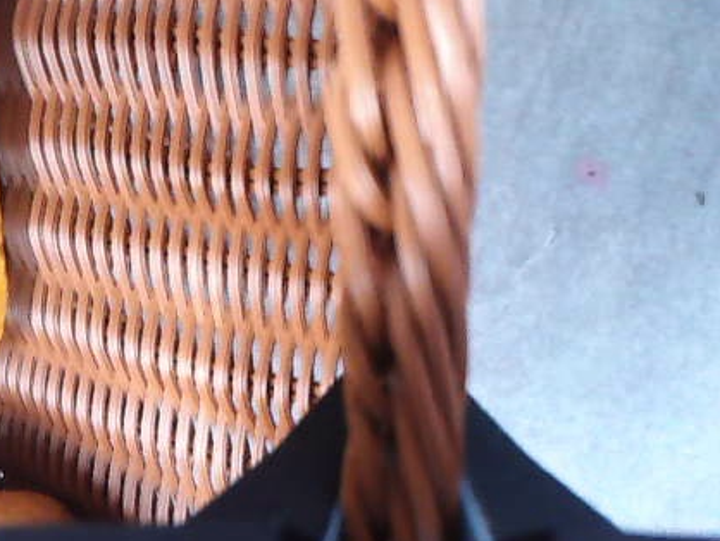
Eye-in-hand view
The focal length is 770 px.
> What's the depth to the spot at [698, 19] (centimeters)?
~25cm
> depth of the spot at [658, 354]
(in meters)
~0.28m
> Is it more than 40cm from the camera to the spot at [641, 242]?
no
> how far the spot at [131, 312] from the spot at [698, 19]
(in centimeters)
~20cm
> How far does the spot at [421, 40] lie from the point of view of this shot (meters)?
~0.08m
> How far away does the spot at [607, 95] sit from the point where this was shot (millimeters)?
~265mm
